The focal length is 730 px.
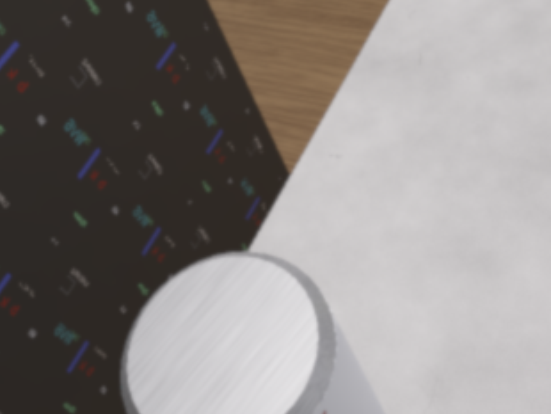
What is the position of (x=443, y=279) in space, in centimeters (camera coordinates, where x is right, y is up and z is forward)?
(7.6, -3.2, 33.8)

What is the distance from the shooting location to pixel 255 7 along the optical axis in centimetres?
171.1

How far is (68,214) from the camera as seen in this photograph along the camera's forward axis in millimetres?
724

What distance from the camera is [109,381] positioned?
2.781 feet

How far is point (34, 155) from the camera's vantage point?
668 mm

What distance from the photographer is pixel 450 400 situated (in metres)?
0.308

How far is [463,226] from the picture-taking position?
351mm

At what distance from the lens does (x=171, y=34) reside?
0.790 meters

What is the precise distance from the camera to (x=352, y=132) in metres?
0.402

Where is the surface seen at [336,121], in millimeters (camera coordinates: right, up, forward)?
(34, 48, 410)
